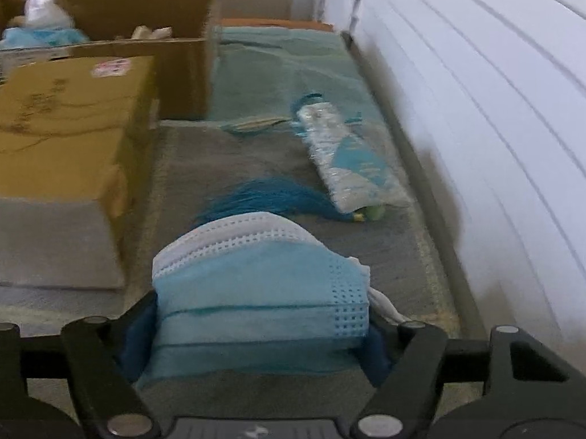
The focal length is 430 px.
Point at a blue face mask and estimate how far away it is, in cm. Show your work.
Pixel: (249, 292)
Opposite edges: (158, 299), (368, 289)
Size in pixels = sqrt((368 - 158)^2 + (299 - 289)^2) = 210 px
Physical size: about 5.8 cm
Depth = focal length * physical size / size in pixels = 430 * 5.8 / 210 = 11.9 cm
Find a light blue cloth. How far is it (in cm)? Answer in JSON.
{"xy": [15, 38], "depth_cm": 27.1}
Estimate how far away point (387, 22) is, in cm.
34.6
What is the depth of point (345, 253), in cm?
20.8
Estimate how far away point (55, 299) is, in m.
0.183
